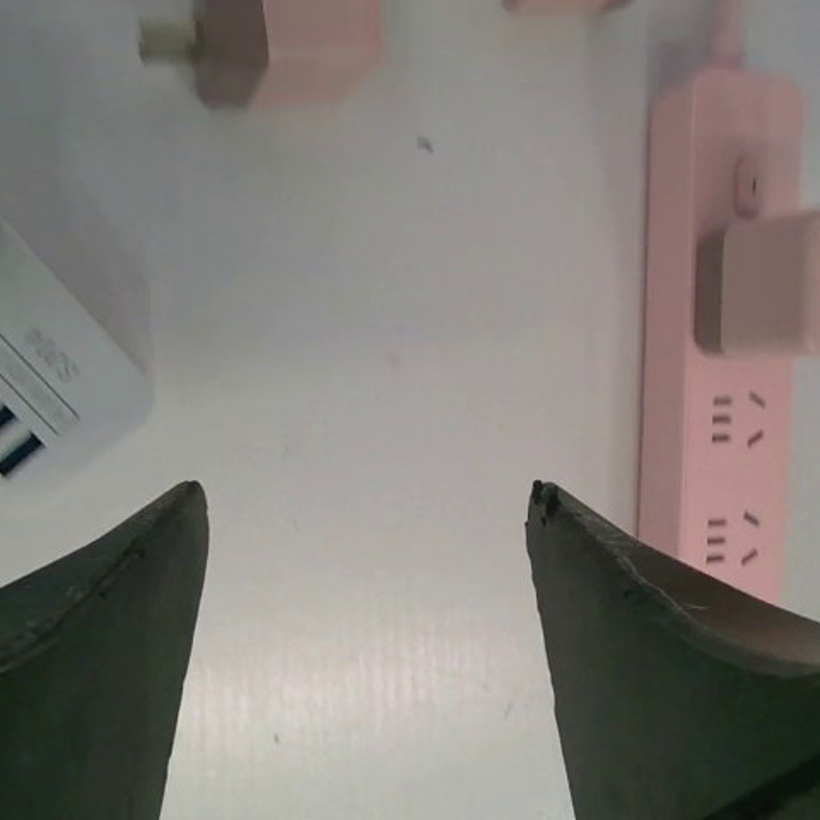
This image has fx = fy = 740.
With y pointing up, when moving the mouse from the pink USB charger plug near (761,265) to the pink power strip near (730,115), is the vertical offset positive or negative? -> positive
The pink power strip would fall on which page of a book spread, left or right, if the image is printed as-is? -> right
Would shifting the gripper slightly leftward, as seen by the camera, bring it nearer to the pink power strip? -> no
